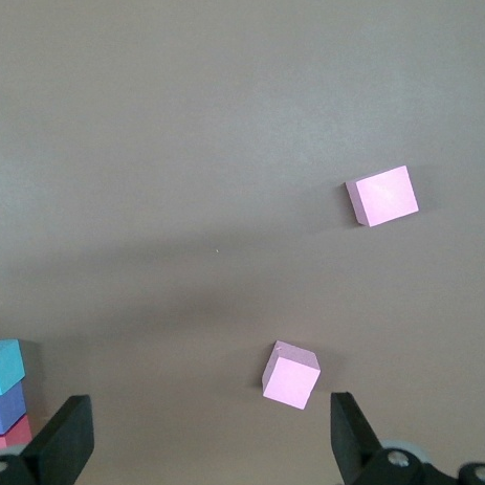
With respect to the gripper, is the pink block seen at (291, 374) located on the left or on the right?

Right

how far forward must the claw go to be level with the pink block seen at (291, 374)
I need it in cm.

35.7 cm

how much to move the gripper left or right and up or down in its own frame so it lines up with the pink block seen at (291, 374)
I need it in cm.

8.4 cm to the right; 14.6 cm down

